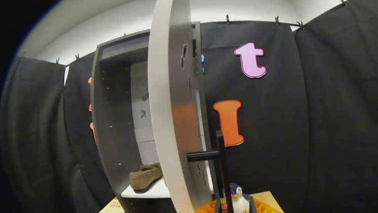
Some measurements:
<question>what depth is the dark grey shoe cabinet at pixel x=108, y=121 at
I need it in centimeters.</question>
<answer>57.1</answer>
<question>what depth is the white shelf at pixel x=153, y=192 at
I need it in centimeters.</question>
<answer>48.5</answer>
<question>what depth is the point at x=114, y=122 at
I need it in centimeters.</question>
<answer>61.1</answer>
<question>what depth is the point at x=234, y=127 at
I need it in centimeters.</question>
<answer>94.8</answer>
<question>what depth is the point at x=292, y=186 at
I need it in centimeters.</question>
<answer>85.7</answer>
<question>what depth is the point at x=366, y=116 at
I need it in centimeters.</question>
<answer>42.1</answer>
